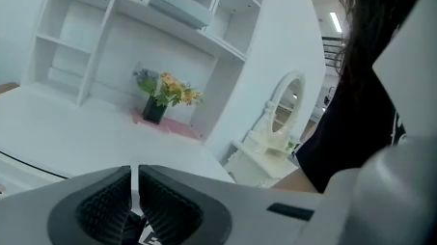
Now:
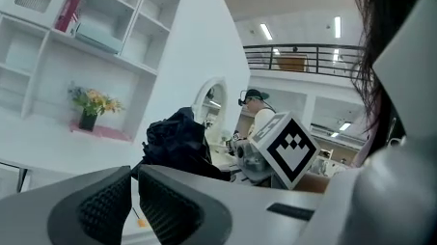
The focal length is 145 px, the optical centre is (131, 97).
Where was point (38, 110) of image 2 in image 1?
[98, 94]
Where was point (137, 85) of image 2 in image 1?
[213, 73]
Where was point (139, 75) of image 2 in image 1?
[217, 61]
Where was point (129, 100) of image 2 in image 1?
[203, 91]
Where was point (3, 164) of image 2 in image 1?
[52, 174]
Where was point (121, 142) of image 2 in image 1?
[189, 140]
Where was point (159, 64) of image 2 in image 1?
[249, 46]
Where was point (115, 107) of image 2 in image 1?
[193, 98]
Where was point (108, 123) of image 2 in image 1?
[174, 116]
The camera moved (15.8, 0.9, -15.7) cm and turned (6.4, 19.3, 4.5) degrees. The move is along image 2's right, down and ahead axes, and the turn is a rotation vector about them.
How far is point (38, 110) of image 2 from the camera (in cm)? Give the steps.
In image 1: (98, 94)
Lens distortion: too large to triangulate
Depth ≈ 87.3 cm
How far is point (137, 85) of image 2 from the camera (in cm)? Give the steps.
In image 1: (213, 73)
Lens distortion: too large to triangulate
Depth ≈ 113.3 cm
